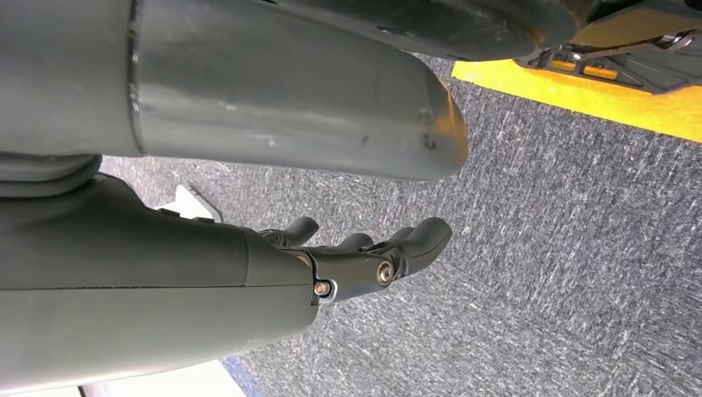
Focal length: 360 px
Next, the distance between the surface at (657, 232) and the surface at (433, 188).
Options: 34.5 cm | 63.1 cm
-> 34.5 cm
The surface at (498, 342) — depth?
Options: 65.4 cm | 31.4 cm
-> 65.4 cm
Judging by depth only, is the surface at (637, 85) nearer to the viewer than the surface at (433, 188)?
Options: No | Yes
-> Yes
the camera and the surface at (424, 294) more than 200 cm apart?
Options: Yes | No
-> No
